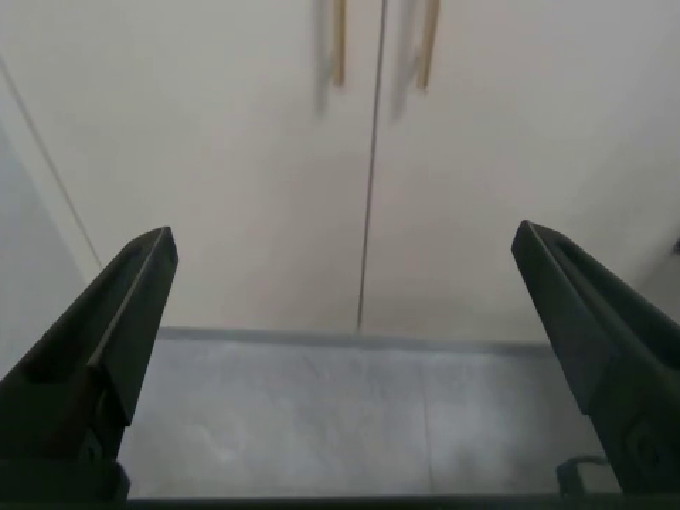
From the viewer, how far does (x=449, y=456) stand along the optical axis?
734mm

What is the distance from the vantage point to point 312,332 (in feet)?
2.520

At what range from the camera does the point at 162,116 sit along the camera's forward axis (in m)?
0.494

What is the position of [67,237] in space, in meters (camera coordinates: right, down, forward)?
(-0.386, -0.025, 0.622)

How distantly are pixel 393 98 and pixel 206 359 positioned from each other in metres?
0.587

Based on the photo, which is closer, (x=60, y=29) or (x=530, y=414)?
(x=60, y=29)

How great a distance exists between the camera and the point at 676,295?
0.677 meters

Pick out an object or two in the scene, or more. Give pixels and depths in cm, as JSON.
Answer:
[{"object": "cupboard doors", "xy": [373, 142], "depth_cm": 51.7}]

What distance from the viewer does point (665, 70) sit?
1.505 ft

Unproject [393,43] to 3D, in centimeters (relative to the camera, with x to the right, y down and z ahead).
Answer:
(4.9, -20.1, 44.0)

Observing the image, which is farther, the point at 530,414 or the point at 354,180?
the point at 530,414

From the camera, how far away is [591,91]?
0.473 m

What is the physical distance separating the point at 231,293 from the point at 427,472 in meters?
0.411

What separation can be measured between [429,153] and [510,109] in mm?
92

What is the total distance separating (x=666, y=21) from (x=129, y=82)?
51.4cm

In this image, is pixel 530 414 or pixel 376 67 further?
pixel 530 414

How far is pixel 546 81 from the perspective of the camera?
18.39 inches

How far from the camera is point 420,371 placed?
0.842 meters
